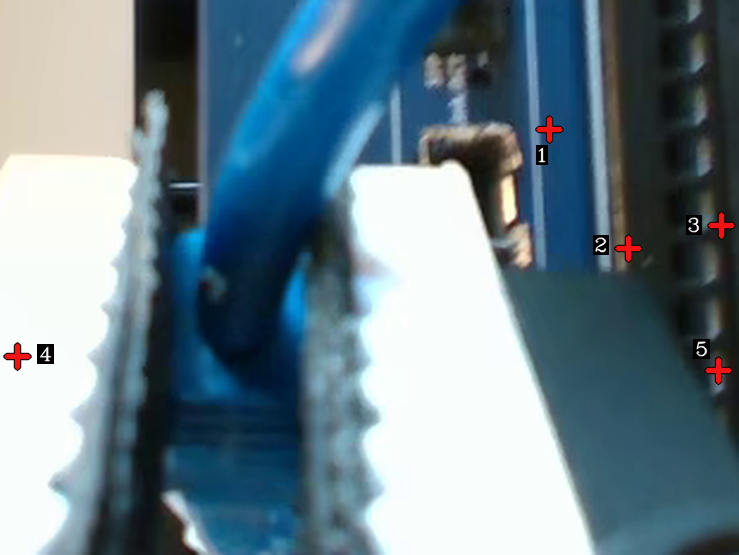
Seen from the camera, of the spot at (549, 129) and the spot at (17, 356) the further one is the spot at (549, 129).
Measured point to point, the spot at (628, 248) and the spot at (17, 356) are 4.2 inches apart.
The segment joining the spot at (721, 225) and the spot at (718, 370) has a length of 0.7 inches.
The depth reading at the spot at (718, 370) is 6.8 inches.
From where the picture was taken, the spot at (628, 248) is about 6.9 inches away.
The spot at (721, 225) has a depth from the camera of 6.9 inches.
